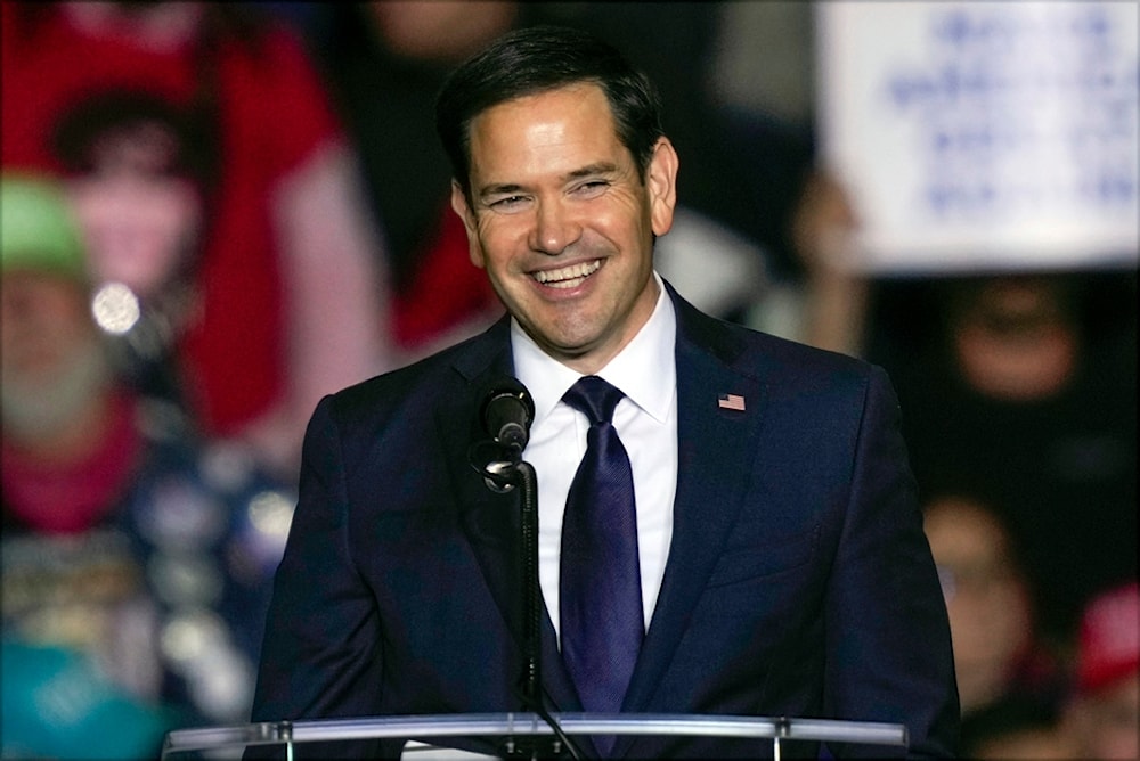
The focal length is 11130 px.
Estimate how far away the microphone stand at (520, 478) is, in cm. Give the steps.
Edges: (504, 442), (561, 752)
True size ≈ 23.2 cm
Size in the image = √((561 - 504)² + (752 - 442)²) = 315 px
Distance = focal length × true size / size in the image = 11130 × 23.2 / 315 = 819.7 cm
